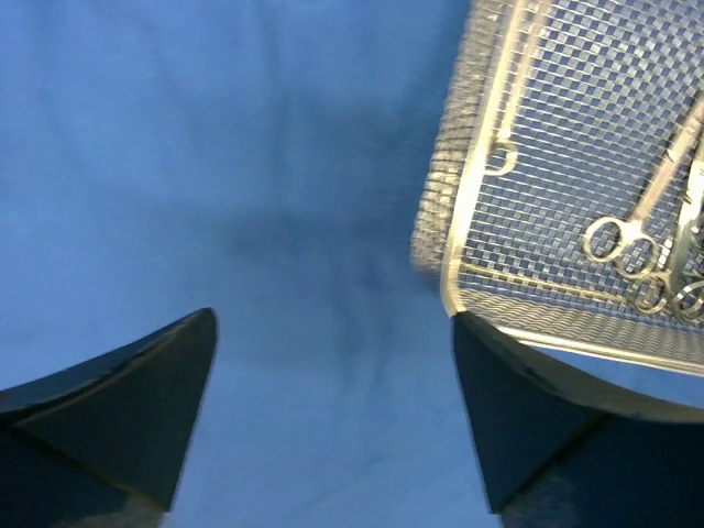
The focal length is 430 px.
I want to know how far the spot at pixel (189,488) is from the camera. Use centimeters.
26.4 cm
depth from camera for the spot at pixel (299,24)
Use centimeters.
21.2 cm
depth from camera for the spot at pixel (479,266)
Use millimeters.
256 mm
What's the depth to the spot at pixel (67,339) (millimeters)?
231 mm
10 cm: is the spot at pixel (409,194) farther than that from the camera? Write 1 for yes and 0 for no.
1
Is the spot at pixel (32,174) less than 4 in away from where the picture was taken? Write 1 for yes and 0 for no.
0
